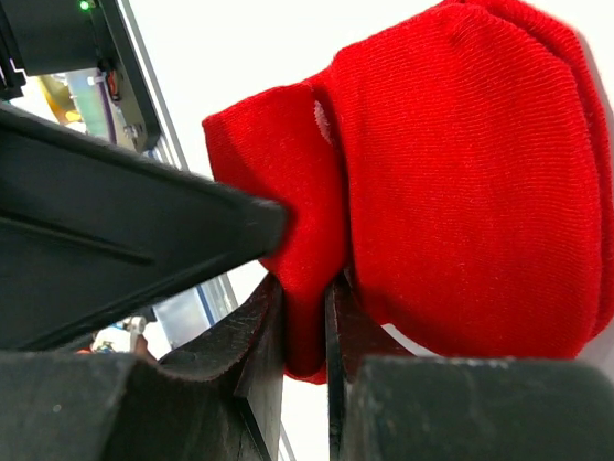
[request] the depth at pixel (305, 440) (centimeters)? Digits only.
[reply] 27.5
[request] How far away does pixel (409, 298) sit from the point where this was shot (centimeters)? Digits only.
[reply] 11.1
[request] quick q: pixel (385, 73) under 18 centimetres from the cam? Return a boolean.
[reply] True
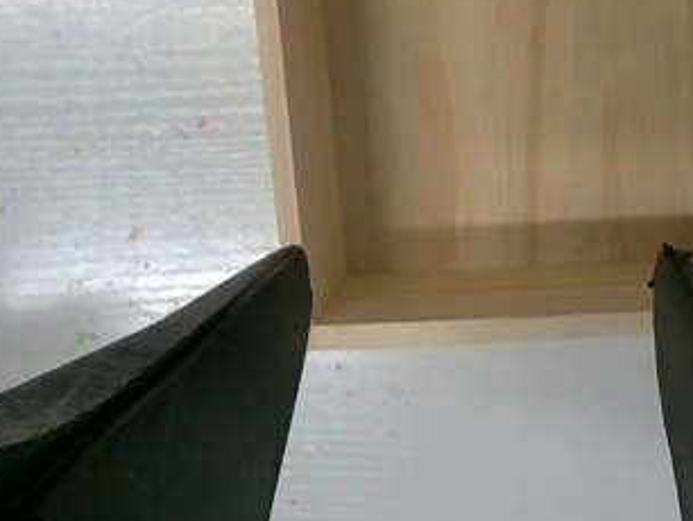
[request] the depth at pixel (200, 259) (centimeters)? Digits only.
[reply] 29.1
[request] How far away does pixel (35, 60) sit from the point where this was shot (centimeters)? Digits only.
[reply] 28.5
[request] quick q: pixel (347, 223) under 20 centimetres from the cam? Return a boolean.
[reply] False
